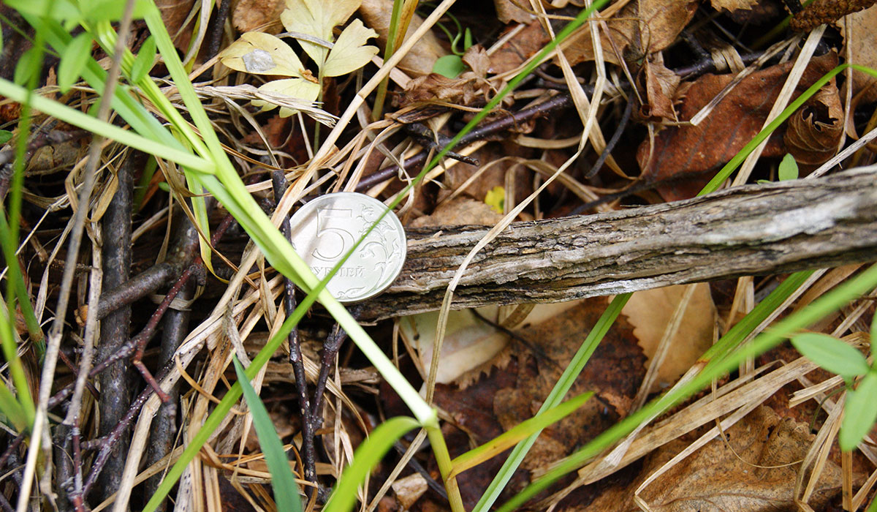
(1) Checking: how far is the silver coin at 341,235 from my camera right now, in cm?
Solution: 13.5 centimeters
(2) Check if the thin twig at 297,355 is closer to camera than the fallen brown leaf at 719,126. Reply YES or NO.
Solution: YES
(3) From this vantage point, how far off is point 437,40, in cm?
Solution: 16.6 centimeters
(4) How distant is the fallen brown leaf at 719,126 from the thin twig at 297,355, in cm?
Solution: 12.0 centimeters
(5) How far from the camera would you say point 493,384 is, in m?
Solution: 0.162 meters
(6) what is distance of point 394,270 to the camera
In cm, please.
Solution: 12.6 centimeters
